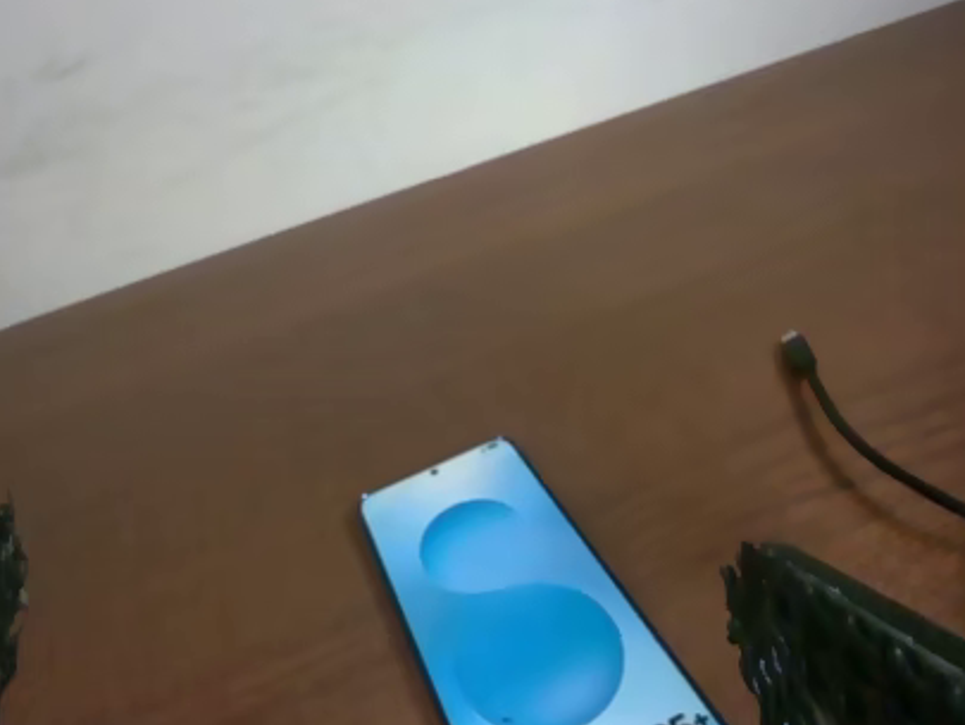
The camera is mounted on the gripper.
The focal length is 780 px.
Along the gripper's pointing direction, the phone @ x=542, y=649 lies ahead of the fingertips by 11.5 cm.
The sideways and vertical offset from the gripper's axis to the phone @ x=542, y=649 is 5.2 cm right and 15.1 cm down.
